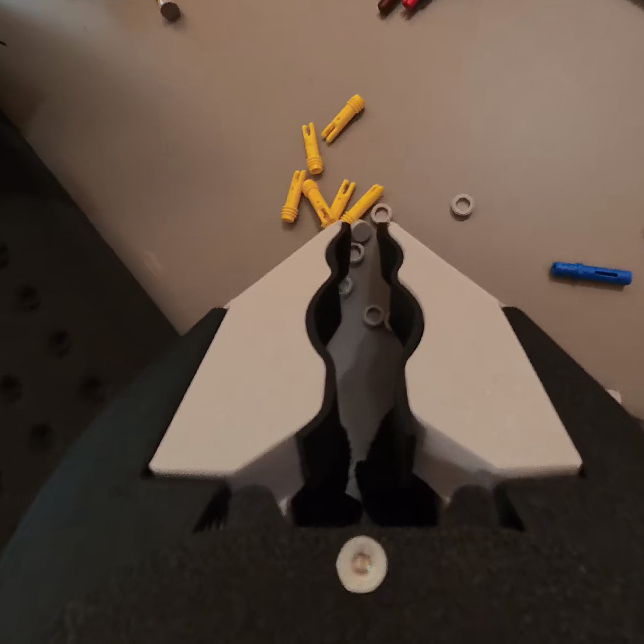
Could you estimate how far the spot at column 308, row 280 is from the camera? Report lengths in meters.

Around 0.104 m

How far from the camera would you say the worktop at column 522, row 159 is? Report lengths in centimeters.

Around 14.1 cm

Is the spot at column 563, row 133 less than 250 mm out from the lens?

Yep

